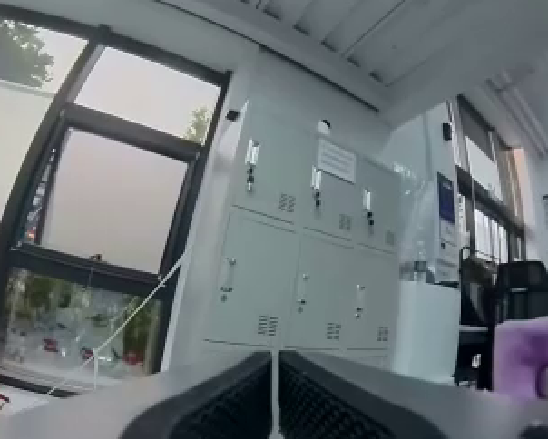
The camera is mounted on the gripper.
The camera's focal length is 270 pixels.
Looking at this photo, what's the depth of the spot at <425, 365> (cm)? ~116.6 centimetres
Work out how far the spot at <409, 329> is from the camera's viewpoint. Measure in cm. ~116.2 centimetres
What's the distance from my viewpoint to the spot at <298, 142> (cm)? ~110.0 centimetres
